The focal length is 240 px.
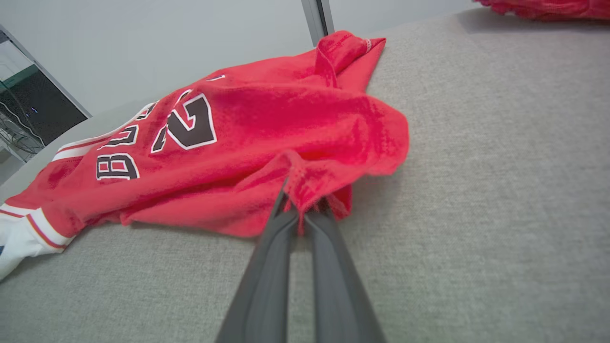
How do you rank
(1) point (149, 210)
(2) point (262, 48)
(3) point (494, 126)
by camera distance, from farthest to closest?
(2) point (262, 48) → (1) point (149, 210) → (3) point (494, 126)

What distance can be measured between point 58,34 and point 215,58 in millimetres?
542

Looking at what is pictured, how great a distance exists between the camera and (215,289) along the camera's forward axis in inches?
5.17

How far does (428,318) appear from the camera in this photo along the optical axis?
0.313ft

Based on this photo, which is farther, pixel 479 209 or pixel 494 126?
pixel 494 126

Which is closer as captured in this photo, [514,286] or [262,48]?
[514,286]

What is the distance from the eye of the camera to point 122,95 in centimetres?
86.9

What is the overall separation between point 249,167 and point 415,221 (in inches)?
4.12

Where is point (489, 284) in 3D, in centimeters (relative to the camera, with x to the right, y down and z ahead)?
(8.0, 5.0, 9.6)

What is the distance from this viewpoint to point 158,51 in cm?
72.1

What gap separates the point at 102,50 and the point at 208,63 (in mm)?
371

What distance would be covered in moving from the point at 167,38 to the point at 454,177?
2.763 feet

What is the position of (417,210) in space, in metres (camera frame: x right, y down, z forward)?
(0.061, 0.023, 0.124)

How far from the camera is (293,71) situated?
252 mm

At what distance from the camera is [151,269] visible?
0.505 feet

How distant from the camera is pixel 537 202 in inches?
4.34

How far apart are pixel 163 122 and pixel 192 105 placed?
0.049m

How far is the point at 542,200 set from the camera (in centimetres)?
11.0

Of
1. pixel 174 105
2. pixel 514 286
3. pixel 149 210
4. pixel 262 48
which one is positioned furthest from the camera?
pixel 262 48

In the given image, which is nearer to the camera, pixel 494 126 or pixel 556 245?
pixel 556 245

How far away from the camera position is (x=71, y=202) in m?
0.186

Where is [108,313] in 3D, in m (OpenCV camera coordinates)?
(-0.125, 0.095, 0.143)

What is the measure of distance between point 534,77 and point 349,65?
0.153 m
